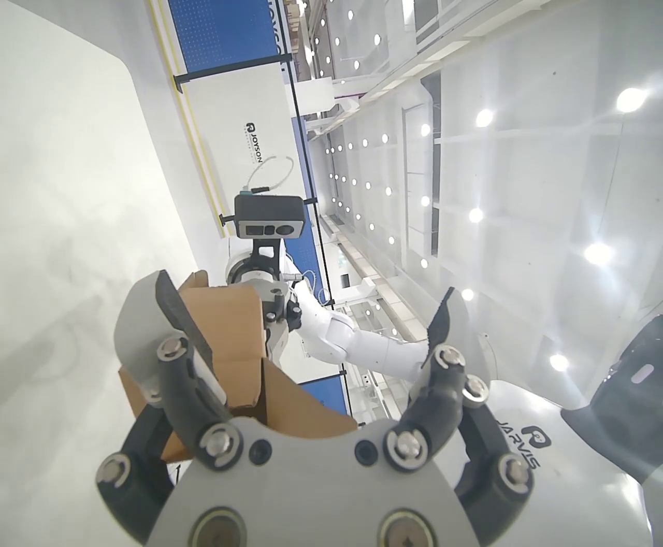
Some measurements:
How much distance separates the camera from the carton at pixel (234, 332) (metres)?
Answer:
0.17 m
What is the distance between the camera and the point at (92, 255) (metres)?
Answer:
0.30 m
I want to know how far the point at (473, 252) is from the camera. Report lengths in metres.
Answer:
4.37 m
is the point at (546, 217) closer than 6.1 m to the camera
Answer:
yep
Looking at this photo, would you say the point at (413, 168) is nearer to the camera than the point at (514, 251)?
Answer:
nope
